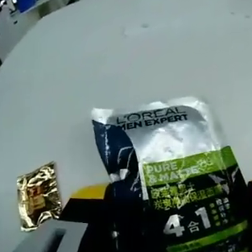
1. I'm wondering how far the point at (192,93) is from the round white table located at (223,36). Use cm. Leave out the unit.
14.8
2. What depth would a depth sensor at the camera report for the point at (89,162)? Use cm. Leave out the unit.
15.4
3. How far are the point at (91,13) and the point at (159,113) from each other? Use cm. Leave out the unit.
45.9
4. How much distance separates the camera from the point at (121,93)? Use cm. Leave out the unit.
19.2
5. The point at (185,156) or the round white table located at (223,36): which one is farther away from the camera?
round white table located at (223,36)
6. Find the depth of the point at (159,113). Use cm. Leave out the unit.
14.3
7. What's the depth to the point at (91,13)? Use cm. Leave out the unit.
43.2
